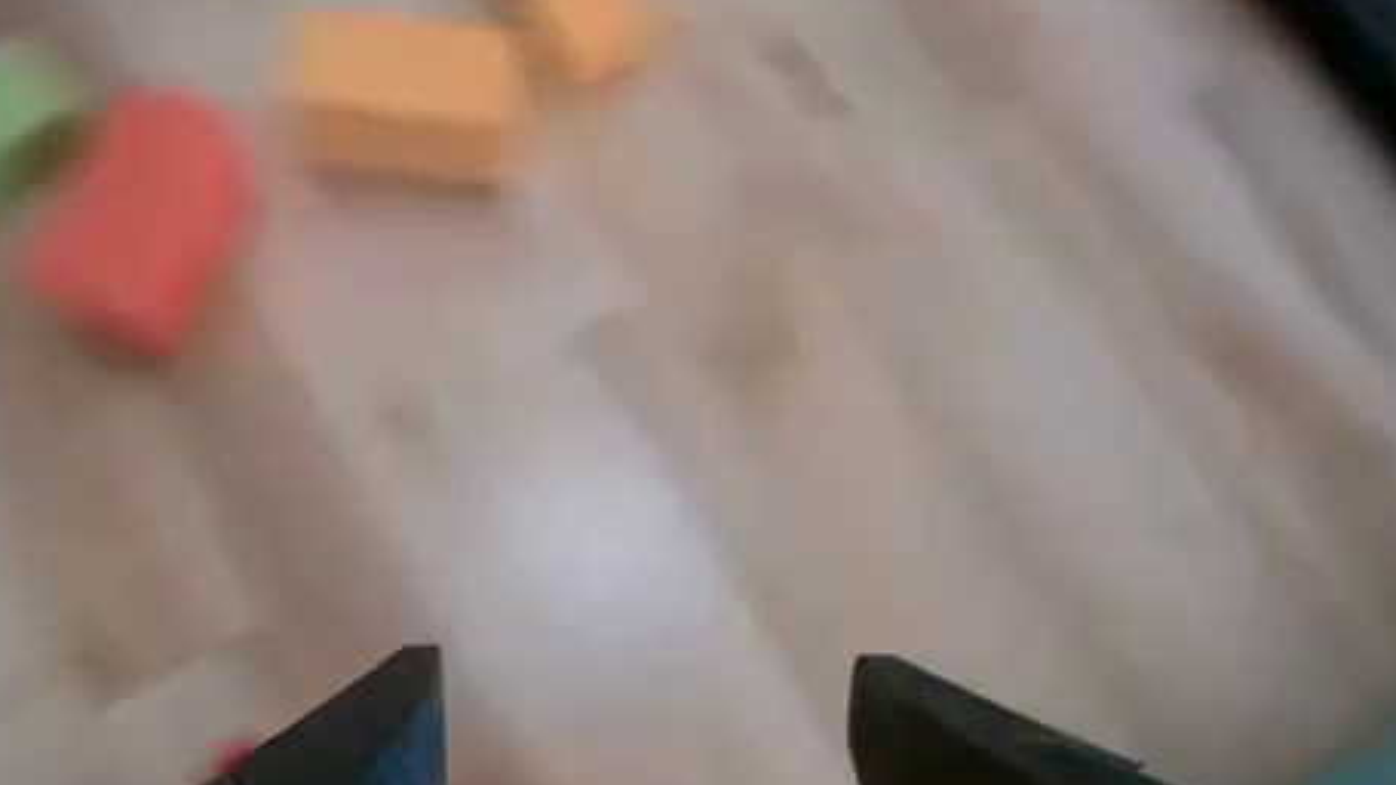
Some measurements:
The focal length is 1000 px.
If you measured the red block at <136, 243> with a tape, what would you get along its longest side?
roughly 2.5 in
